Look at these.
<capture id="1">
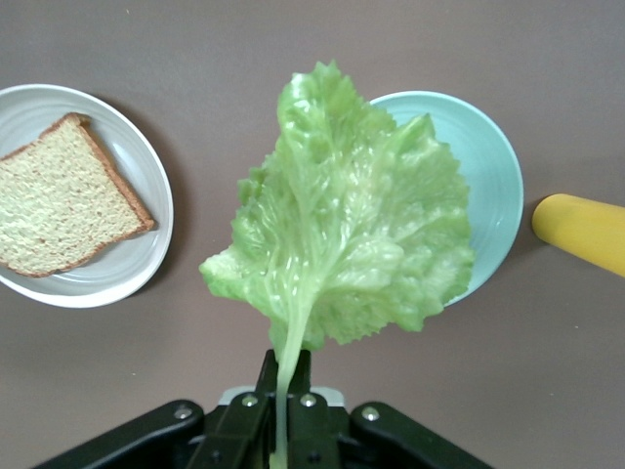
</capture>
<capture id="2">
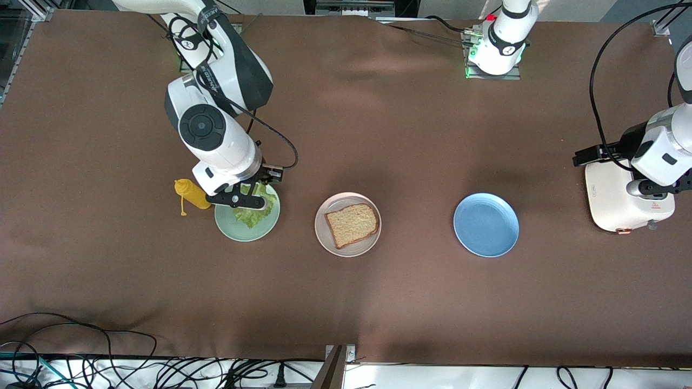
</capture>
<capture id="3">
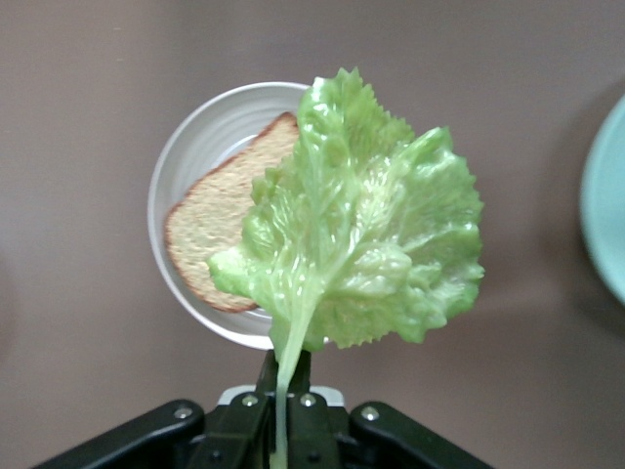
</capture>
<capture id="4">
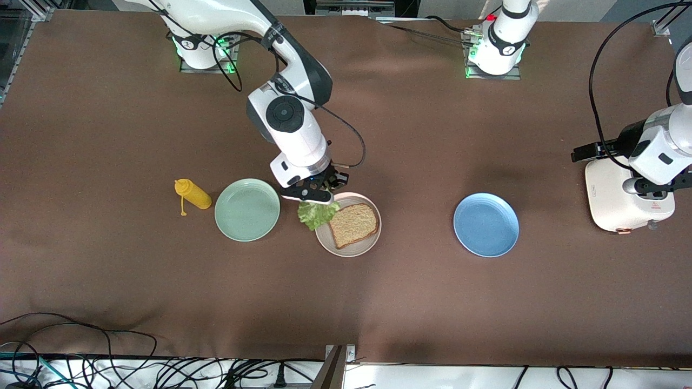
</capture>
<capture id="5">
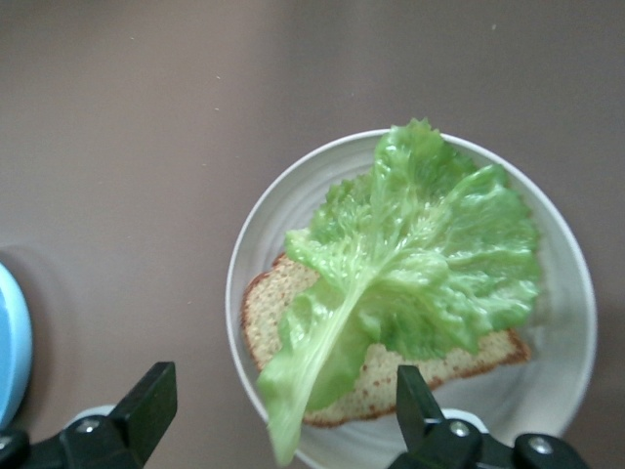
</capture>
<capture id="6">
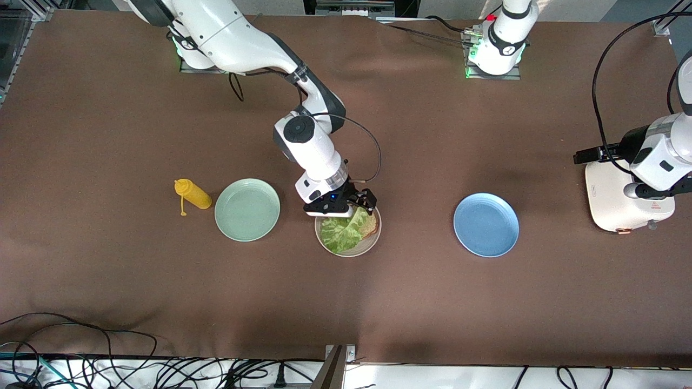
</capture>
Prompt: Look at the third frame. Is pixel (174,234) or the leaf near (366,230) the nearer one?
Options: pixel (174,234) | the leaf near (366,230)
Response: the leaf near (366,230)

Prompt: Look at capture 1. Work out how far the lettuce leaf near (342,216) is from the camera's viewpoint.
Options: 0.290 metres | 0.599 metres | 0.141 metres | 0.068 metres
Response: 0.141 metres

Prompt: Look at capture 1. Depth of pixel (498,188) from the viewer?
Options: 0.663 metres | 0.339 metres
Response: 0.339 metres

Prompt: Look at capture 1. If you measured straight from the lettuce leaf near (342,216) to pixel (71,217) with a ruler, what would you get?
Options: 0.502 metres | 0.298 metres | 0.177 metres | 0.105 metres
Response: 0.298 metres

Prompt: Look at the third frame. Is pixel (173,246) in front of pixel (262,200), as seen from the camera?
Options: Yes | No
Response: No

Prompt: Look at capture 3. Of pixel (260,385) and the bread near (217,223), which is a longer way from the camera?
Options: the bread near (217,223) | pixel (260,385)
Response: the bread near (217,223)

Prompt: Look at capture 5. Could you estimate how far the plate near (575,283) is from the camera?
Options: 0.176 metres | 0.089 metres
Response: 0.176 metres

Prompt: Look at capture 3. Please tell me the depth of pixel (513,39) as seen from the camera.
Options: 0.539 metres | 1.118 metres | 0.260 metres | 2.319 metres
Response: 0.260 metres

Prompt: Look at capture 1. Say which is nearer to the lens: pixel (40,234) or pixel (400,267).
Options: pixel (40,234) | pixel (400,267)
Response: pixel (400,267)

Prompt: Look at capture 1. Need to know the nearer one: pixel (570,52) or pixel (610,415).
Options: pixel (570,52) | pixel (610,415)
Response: pixel (570,52)

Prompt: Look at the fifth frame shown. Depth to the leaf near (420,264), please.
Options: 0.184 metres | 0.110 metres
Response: 0.184 metres

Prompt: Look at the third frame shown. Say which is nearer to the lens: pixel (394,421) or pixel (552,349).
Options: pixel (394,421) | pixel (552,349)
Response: pixel (394,421)

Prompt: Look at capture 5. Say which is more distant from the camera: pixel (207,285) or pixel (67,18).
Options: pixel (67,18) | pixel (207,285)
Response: pixel (67,18)

